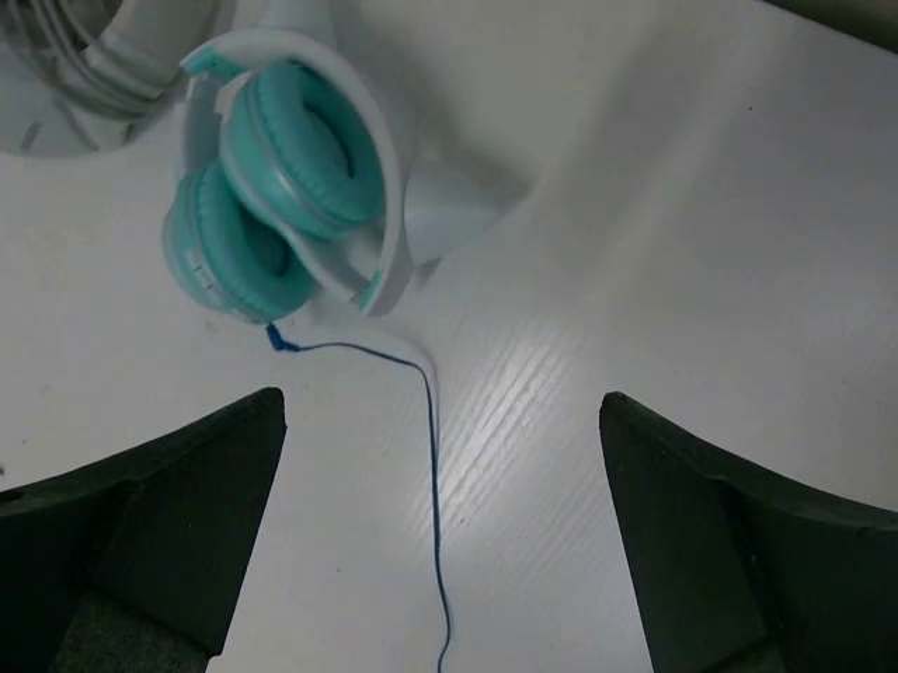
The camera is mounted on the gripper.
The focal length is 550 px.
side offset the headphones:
6.1 centimeters to the left.
